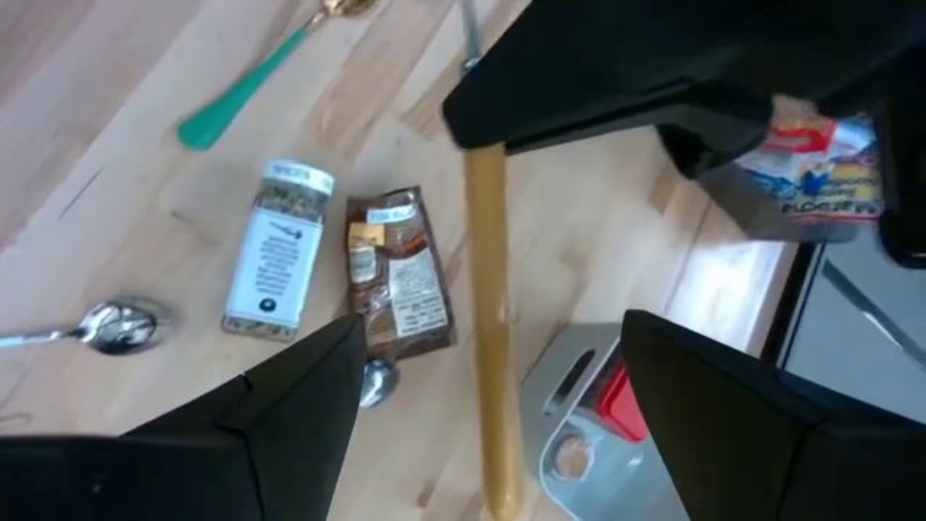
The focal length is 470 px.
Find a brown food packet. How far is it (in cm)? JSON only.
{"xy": [398, 287], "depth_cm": 33.7}
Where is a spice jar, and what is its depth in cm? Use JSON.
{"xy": [278, 261], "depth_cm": 27.6}
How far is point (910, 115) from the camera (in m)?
0.115
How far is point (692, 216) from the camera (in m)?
0.463
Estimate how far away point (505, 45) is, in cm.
10.2
